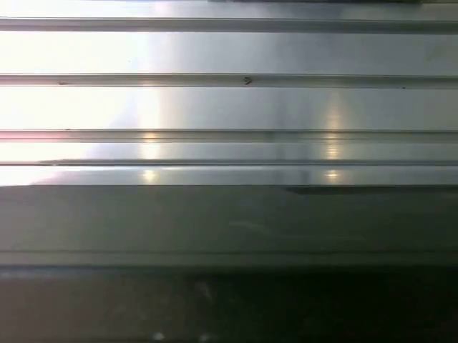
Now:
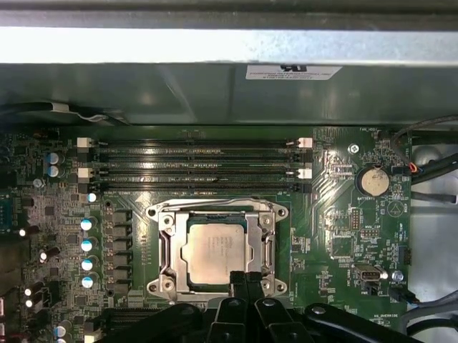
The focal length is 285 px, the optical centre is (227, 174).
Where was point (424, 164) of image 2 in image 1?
out of view
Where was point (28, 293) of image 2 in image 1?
out of view
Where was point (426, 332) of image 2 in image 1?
out of view
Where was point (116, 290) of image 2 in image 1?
out of view
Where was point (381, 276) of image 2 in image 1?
out of view
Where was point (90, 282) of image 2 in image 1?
out of view
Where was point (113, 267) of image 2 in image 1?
out of view
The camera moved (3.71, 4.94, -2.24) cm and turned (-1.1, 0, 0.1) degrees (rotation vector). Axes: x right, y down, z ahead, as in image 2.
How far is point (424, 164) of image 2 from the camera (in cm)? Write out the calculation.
Match in image 1: out of view, so can't triangulate
Estimated depth: about 21.9 cm
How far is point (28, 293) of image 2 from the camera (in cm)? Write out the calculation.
Match in image 1: out of view, so can't triangulate
Estimated depth: about 19.5 cm
